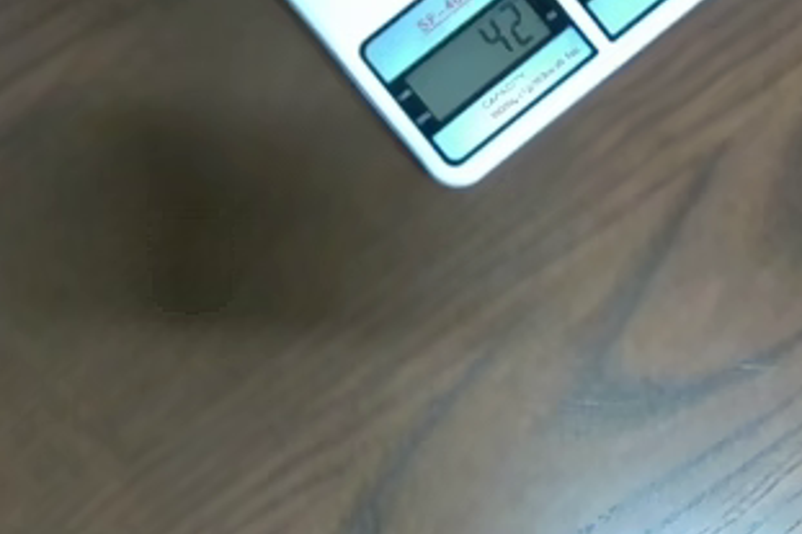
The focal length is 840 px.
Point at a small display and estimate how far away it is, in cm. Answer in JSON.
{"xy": [504, 32], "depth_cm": 29.8}
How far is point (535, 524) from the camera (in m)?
0.301
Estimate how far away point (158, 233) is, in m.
0.317
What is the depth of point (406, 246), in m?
0.312
